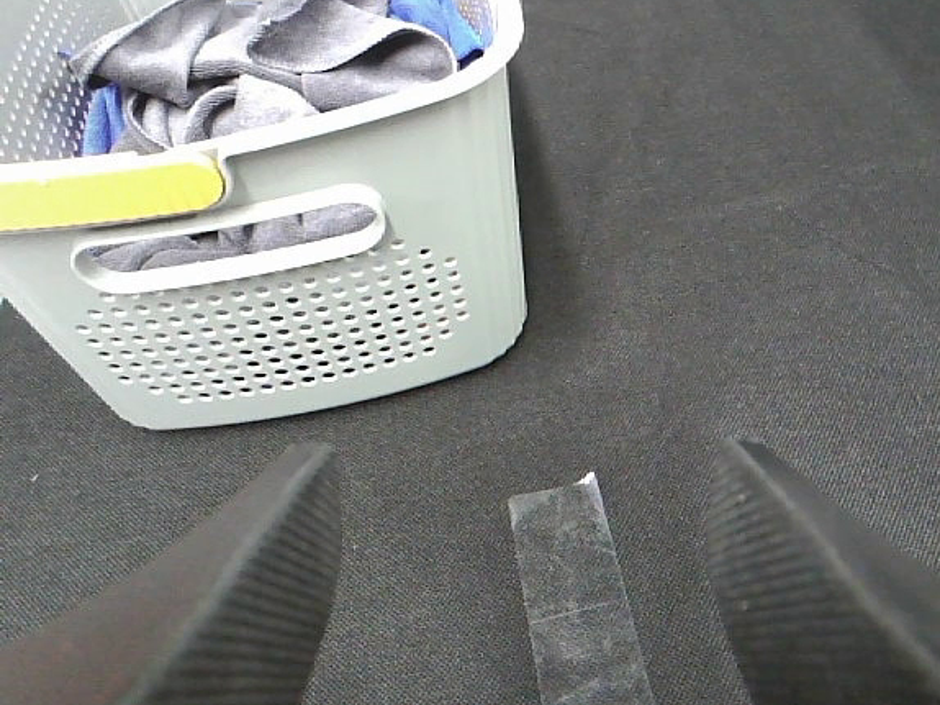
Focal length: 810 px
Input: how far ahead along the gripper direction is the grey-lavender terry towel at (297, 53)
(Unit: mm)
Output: 380
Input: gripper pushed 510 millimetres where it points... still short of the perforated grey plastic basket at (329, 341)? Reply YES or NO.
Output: NO
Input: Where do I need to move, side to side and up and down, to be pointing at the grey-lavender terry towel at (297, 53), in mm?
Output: left: 122, then up: 33
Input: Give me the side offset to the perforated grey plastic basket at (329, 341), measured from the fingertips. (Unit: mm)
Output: left: 87
